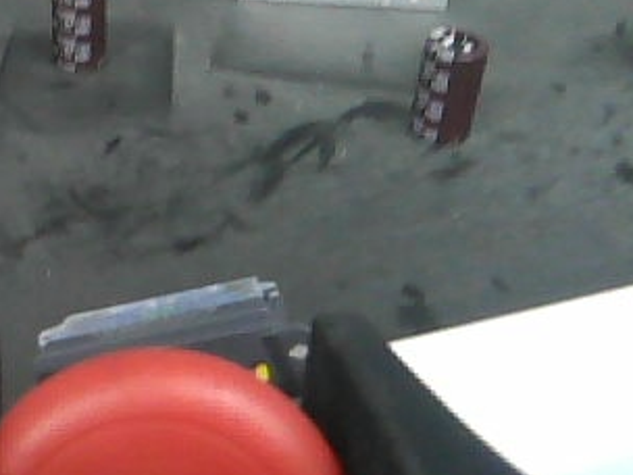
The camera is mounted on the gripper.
Less than 0.7 meters from the camera: is that where the spot at column 463, row 342 is?
Options: Yes | No
=> Yes
which is deeper the spot at column 500, row 78 or the spot at column 34, row 211
Options: the spot at column 34, row 211 | the spot at column 500, row 78
=> the spot at column 500, row 78
Which one is more distant from the lens: the spot at column 529, row 432 or the spot at column 546, row 103?
Options: the spot at column 529, row 432 | the spot at column 546, row 103
=> the spot at column 546, row 103
Check whether the distance from the camera to the spot at column 350, row 292 is below 0.2 meters.
Options: Yes | No
=> No
what depth is the spot at column 13, row 76 at
Options: 0.534 meters | 0.370 meters
=> 0.534 meters
Not the pixel distance, the real one: how far is the spot at column 546, row 103 from the spot at column 34, row 211?
Options: 0.418 meters | 0.281 meters
=> 0.281 meters
